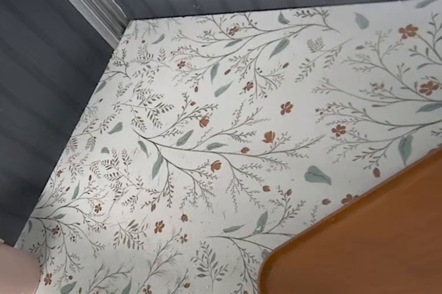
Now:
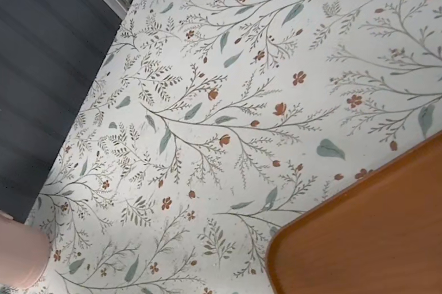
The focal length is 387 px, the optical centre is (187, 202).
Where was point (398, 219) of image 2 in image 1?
[383, 242]
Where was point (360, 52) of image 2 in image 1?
[343, 85]
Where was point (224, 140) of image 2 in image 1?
[215, 166]
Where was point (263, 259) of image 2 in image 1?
[255, 281]
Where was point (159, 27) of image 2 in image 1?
[151, 57]
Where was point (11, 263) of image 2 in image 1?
[1, 287]
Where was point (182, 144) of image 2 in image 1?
[174, 169]
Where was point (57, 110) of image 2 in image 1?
[49, 136]
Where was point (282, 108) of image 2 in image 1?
[271, 136]
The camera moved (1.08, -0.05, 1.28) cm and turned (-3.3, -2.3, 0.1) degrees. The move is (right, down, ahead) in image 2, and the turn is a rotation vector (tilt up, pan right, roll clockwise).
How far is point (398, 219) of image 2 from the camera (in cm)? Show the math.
Match in image 1: (383, 242)
Lens distortion: small
With the camera's turn undone = (383, 242) rotated by (3.3, 2.3, -0.1) degrees = (402, 220)
Parallax in x = 402 - 398 = 4 px, too small to triangulate
Estimated depth ≈ 33.0 cm
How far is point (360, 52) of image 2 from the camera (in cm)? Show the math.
Match in image 1: (343, 85)
Lens distortion: small, but non-square pixels can throw off triangulation
Estimated depth ≈ 40.9 cm
